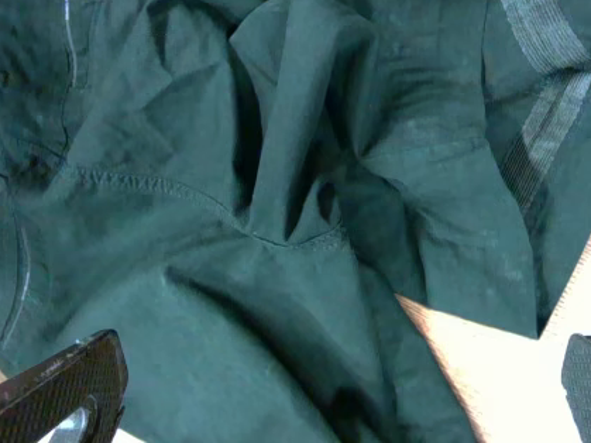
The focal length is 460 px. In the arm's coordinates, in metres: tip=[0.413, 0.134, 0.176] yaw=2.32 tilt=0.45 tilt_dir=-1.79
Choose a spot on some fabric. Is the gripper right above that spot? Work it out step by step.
Fabric: at (281, 144)
Spot straight below the gripper: (434, 230)
Error right in the image ≈ -0.064 m
Error up in the image ≈ 0.047 m
Image right, in the arm's axes = (cos(yaw), sin(yaw)) = (cos(2.32), sin(2.32)) = (-0.681, 0.732)
Image up, in the arm's axes = (-sin(yaw), cos(yaw)) = (-0.732, -0.681)
Move = error right * image right + error up * image up = -0.064 * (-0.681, 0.732) + 0.047 * (-0.732, -0.681) = (0.009, -0.079) m
Goal = tip + move = (0.413, 0.134) + (0.009, -0.079) = (0.422, 0.055) m
Distance to move = sqrt(0.009^2 + (-0.079)^2) = 0.080 m
Lined up (within 0.02 m)? 0.080 >= 0.02, so no
